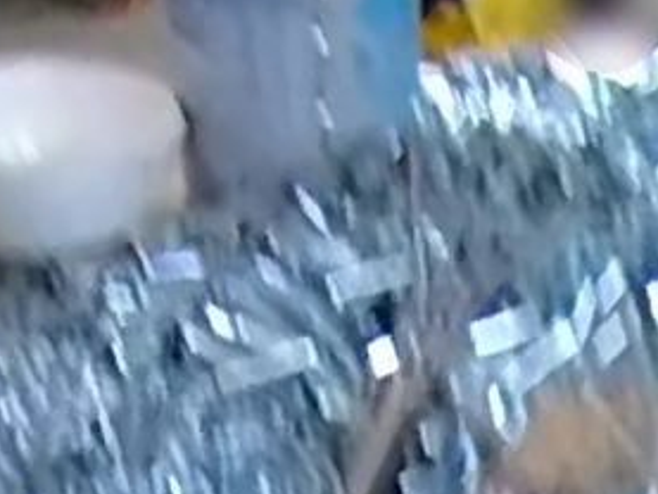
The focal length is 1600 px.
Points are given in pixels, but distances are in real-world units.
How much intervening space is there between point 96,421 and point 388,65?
255 mm

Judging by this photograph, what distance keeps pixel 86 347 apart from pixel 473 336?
0.549ft

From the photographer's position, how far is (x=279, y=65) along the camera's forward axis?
754 mm

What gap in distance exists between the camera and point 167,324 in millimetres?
677

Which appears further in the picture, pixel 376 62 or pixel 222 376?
pixel 376 62

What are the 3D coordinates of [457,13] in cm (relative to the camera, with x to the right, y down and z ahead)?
(13.7, -25.0, 170.5)

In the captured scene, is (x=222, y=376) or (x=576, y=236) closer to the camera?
(x=222, y=376)

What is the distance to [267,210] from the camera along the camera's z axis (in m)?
0.775

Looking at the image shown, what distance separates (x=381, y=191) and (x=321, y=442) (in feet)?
0.552

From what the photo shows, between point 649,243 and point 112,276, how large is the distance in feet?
0.792

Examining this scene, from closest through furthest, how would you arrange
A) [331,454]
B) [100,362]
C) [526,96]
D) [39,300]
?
1. [331,454]
2. [100,362]
3. [39,300]
4. [526,96]

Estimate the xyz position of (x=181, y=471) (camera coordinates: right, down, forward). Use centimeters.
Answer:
(-5.3, 8.1, 58.0)

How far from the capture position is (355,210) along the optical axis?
732 millimetres

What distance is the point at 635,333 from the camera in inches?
25.76

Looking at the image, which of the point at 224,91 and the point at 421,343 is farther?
the point at 224,91

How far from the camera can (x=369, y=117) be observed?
30.64 inches

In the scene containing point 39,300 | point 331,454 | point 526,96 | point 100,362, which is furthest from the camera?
point 526,96

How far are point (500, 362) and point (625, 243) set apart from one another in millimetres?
118

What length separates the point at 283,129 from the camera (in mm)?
768

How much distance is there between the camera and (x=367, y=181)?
752 mm

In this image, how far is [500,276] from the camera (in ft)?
2.159

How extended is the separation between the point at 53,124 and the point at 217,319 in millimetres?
263

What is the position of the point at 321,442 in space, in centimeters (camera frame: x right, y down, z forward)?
(-0.3, 7.4, 60.9)
